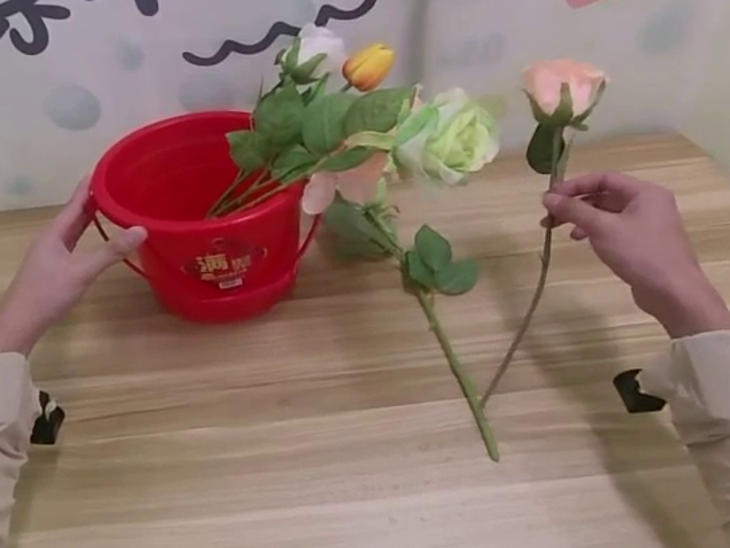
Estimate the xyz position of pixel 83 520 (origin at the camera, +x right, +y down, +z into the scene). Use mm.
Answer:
(-206, 200, 456)

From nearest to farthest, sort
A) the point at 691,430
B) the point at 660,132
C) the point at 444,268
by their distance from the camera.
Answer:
the point at 691,430 < the point at 444,268 < the point at 660,132

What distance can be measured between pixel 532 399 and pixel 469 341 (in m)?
0.071

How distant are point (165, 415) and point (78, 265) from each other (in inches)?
6.36

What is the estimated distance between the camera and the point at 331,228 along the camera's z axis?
678 mm

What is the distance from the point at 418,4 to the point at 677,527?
20.98 inches

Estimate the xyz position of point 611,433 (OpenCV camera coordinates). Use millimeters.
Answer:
(183, 132, 538)

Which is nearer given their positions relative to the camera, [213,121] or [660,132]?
[213,121]

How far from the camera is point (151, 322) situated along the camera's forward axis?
603mm

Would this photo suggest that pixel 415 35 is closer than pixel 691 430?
No

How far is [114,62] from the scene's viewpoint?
0.606 meters

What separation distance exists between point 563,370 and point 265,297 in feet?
0.856

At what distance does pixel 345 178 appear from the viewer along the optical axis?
51.9 centimetres

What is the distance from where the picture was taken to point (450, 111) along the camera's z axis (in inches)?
16.55

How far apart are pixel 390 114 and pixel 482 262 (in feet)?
0.843

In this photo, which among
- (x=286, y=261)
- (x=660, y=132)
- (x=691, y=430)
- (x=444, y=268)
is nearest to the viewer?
(x=691, y=430)

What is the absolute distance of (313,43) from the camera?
22.53 inches

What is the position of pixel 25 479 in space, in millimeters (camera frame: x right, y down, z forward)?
(-265, 179, 476)

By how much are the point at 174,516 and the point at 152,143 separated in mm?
349

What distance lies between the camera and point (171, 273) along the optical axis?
1.766 ft

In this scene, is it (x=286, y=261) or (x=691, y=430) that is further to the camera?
(x=286, y=261)

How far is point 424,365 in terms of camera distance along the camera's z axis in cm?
57.7

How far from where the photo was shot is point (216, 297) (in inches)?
22.01
